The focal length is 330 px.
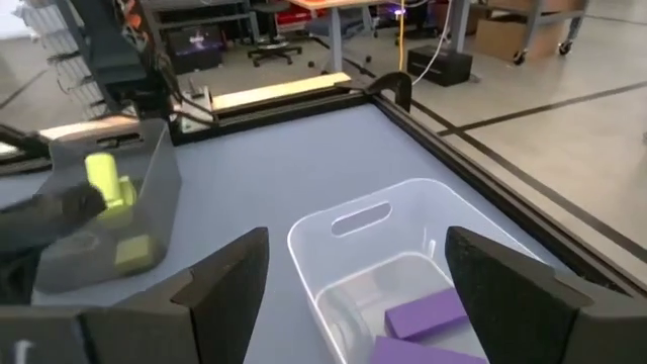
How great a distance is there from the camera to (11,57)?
3656 millimetres

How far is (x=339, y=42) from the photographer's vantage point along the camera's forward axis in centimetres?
248.2

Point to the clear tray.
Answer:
[302,238]

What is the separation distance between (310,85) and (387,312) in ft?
1.66

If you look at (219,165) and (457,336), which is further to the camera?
(219,165)

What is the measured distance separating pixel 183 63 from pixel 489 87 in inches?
115.07

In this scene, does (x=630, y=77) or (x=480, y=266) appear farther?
(x=630, y=77)

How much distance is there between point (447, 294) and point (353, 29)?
290.9 cm

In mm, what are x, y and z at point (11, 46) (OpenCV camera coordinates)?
(-3748, -1639, 3886)

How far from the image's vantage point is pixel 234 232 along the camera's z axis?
0.36 metres

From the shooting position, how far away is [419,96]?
2685mm

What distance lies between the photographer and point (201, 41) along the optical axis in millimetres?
3470

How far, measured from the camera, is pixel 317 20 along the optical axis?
9.217 ft

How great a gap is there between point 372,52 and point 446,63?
97.0 cm

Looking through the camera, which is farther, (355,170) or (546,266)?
(355,170)

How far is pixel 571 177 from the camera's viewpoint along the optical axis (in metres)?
1.79

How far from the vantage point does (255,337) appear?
0.863 ft

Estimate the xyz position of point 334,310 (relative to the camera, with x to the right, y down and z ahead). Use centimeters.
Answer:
(0.8, 10.7, 27.5)
